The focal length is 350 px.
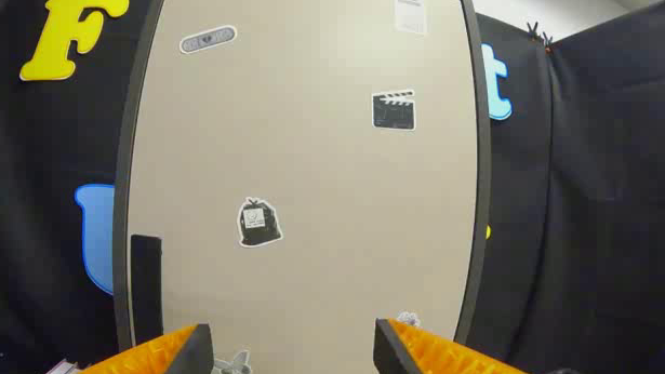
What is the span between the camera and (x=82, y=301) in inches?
26.08

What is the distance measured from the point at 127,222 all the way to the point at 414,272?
0.296m

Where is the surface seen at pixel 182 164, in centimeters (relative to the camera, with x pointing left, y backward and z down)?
(14.4, -31.9, -2.4)

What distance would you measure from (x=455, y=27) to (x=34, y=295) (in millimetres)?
1060

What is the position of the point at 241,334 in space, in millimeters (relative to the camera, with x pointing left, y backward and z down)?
(87, -320, 172)

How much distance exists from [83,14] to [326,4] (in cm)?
87.7

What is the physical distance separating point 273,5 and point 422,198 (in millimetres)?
286

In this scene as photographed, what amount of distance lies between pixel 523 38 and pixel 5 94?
168.3 cm

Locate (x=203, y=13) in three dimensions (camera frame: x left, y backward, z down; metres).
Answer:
(0.137, -0.327, -0.220)

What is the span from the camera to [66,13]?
70.2 cm

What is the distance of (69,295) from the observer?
65.0cm

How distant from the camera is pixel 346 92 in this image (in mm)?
345

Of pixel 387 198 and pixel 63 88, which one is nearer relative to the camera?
pixel 387 198

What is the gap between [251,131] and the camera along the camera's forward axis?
12.98 inches

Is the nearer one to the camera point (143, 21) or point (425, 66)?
point (425, 66)

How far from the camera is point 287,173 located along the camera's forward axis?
332mm

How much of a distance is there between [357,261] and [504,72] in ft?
3.212

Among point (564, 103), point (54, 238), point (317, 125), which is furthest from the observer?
point (564, 103)

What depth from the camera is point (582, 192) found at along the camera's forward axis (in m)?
0.936

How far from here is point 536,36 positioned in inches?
41.57

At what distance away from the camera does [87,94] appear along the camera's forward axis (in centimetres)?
72.0

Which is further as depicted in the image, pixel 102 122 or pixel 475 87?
pixel 102 122

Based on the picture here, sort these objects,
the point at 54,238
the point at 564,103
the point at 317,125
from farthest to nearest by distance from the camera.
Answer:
the point at 564,103
the point at 54,238
the point at 317,125
